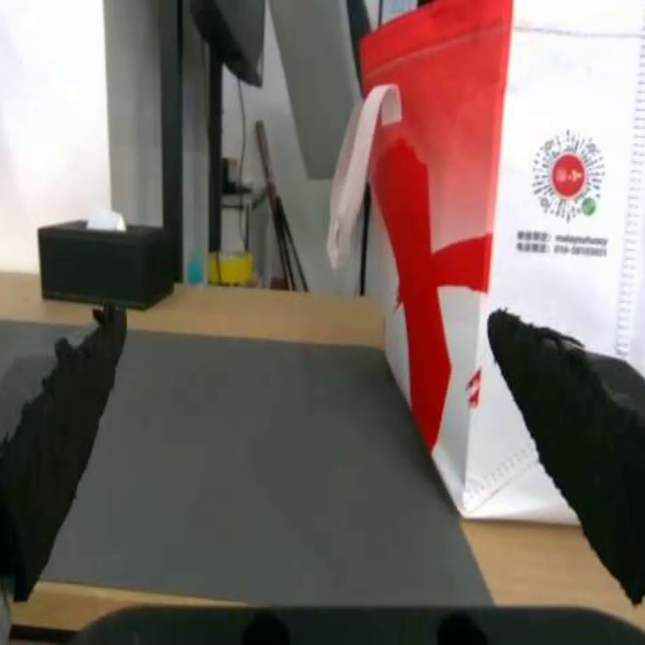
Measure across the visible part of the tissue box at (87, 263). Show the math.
Actual size ~ 22.4 cm
Endpoints: (39, 260), (172, 269)
Size in pixels = sqrt((172 - 39)**2 + (269 - 260)**2) = 133 px
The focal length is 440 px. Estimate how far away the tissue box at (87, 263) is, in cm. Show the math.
Distance = focal length * actual size / size in pixels = 440 * 22.4 / 133 = 74.1 cm
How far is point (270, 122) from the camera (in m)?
2.940
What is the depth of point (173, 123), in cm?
98.2
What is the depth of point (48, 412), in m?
0.085
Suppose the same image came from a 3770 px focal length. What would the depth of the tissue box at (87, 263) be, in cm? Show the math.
Distance = focal length * actual size / size in pixels = 3770 * 22.4 / 133 = 634.9 cm
